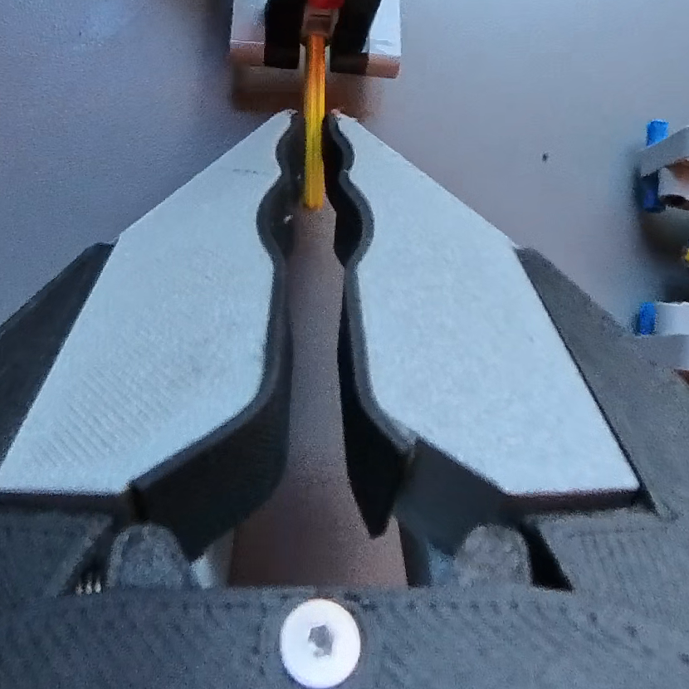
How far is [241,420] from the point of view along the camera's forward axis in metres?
0.07

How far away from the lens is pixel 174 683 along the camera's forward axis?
0.178 ft

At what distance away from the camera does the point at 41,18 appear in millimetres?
144

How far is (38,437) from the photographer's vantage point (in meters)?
0.07

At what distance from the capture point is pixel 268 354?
81mm

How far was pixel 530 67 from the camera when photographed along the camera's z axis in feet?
0.56

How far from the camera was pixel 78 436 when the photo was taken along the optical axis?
72 millimetres

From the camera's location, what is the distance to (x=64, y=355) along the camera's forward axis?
79 millimetres

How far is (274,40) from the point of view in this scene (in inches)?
5.53
